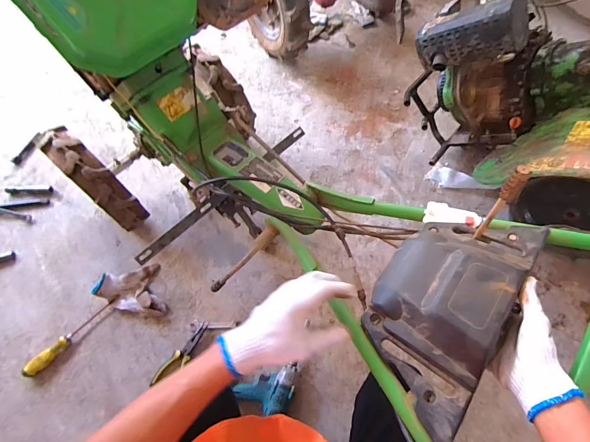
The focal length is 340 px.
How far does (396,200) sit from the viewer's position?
3.621 feet

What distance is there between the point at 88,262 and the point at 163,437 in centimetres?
79.2

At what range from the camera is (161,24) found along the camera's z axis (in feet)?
1.774

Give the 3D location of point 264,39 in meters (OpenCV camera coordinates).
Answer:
(-0.111, -0.731, 1.401)

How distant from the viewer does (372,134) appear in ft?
4.017

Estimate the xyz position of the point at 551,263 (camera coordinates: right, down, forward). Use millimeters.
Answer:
(779, 129, 936)

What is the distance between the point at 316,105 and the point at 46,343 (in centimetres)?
110.7

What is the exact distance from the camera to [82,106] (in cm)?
134.7

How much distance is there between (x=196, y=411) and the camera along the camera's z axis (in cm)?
42.2

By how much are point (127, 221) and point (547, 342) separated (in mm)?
933

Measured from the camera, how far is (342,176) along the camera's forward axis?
3.800ft

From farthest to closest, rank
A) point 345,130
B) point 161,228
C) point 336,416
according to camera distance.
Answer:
point 345,130
point 161,228
point 336,416

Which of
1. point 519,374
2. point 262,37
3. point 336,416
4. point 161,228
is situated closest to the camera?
point 519,374

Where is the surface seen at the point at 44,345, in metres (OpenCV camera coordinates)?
(-0.616, 0.314, 0.913)

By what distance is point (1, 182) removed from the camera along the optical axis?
120.2cm

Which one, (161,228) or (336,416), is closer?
(336,416)

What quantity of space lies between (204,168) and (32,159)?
33.68 inches

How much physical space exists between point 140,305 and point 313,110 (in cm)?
88.5

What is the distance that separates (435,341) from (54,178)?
1.320 metres

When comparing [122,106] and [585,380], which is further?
[122,106]

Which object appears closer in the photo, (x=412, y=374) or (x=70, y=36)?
(x=412, y=374)

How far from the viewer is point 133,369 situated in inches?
35.54

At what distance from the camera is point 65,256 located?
3.514 feet
